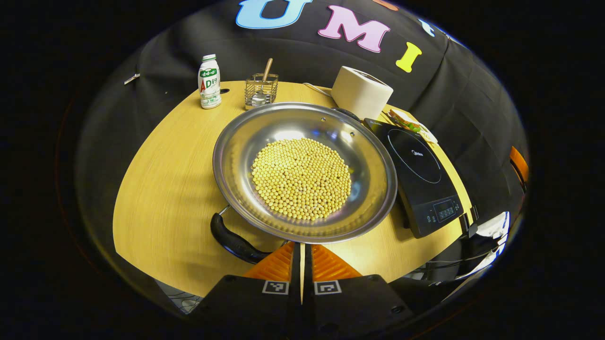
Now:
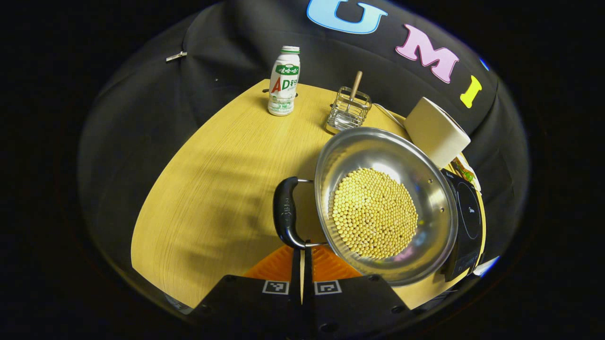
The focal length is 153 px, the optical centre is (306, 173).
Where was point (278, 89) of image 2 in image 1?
[204, 88]
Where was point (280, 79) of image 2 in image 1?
[204, 81]
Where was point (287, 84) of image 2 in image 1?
[209, 83]
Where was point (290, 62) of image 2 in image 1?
[209, 66]
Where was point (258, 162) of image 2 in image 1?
[191, 141]
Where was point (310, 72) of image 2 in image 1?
[242, 69]
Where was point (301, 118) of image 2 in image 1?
[228, 106]
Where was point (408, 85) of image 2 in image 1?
[336, 62]
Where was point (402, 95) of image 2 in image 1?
[331, 71]
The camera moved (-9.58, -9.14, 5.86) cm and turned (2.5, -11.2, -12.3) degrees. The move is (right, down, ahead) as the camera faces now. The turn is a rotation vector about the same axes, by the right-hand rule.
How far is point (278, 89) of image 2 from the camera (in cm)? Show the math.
Match in image 1: (204, 88)
Lens distortion: too large to triangulate
Depth ≈ 27.5 cm
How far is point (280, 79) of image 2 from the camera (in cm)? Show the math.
Match in image 1: (204, 81)
Lens distortion: too large to triangulate
Depth ≈ 25.3 cm
